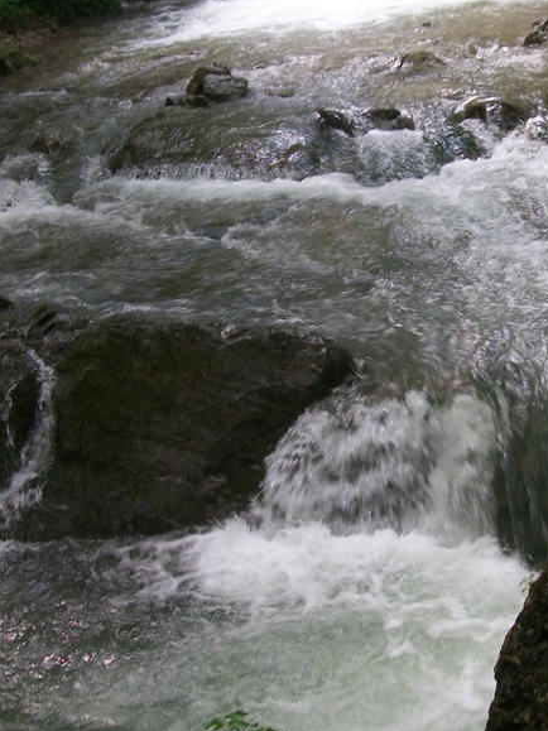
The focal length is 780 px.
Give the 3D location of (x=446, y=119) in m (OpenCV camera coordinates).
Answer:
(1.84, -2.62, 8.19)

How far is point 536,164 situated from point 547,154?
0.65ft

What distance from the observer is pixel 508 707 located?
92.5 inches

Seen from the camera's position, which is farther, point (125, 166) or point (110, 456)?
point (125, 166)

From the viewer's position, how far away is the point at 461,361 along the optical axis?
522 centimetres

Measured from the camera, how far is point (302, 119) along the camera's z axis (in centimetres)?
868

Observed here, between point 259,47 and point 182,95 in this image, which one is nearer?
point 182,95

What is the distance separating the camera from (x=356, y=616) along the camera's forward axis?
4042 millimetres

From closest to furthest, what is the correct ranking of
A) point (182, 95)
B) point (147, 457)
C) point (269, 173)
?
point (147, 457)
point (269, 173)
point (182, 95)

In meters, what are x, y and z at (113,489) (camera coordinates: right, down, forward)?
(-0.98, 0.75, 4.89)

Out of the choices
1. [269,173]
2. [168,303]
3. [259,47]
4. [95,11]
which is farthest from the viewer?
[95,11]

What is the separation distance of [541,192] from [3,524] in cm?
520

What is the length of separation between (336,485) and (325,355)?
2.80 feet

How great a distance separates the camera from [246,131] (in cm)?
862

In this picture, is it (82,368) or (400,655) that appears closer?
(400,655)

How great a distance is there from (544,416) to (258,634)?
2.20 meters

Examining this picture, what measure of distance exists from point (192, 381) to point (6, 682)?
1996 millimetres

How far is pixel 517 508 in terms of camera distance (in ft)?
14.9

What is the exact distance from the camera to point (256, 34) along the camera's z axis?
12280 millimetres

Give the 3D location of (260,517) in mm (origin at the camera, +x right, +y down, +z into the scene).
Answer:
(-77, 910, 4777)

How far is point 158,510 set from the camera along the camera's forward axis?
4.80 metres

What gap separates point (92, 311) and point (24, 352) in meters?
0.62

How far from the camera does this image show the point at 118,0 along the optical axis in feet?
51.4
